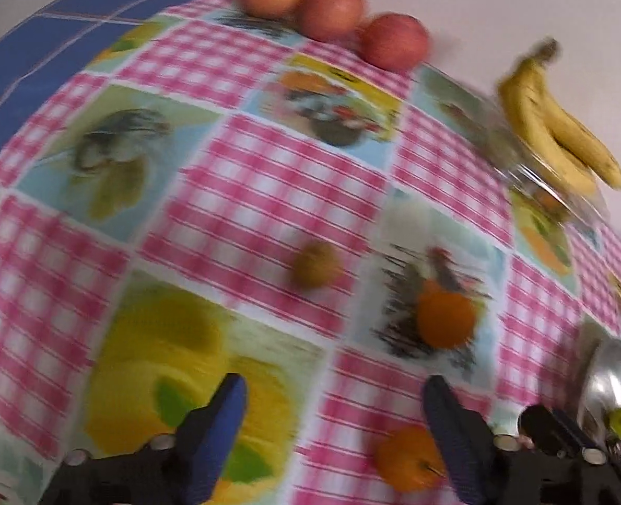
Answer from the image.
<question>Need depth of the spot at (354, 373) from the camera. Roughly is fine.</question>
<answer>I'd estimate 16 cm.</answer>
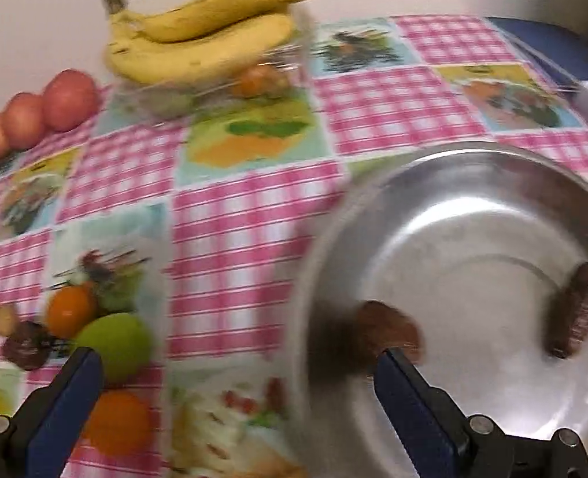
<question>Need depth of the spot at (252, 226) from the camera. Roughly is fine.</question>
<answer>I'd estimate 23 cm.</answer>
